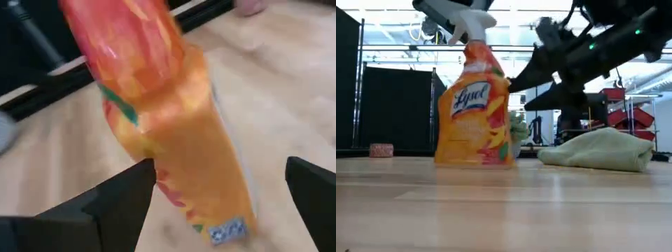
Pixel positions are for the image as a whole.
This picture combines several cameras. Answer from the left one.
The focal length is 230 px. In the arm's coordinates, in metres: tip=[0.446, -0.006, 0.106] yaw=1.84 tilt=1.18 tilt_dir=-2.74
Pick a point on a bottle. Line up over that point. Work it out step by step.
Bottle: at (176, 126)
Going straight down, the gripper lands at: (253, 244)
Error right in the picture ≈ -0.015 m
Error up in the picture ≈ 0.009 m
Picture right, in the arm's axes = (cos(yaw), sin(yaw)) = (cos(1.84), sin(1.84)) = (-0.266, 0.964)
Picture up, in the arm's axes = (-sin(yaw), cos(yaw)) = (-0.964, -0.266)
Move = error right · picture right + error up · picture up = -0.015 · (-0.266, 0.964) + 0.009 · (-0.964, -0.266) = (-0.005, -0.017) m
Goal = tip + move = (0.446, -0.006) + (-0.005, -0.017) = (0.441, -0.023) m
Distance to move = √((-0.005)² + (-0.017)²) = 0.018 m
Lined up before the move (within 0.02 m)? 0.018 < 0.02, so yes
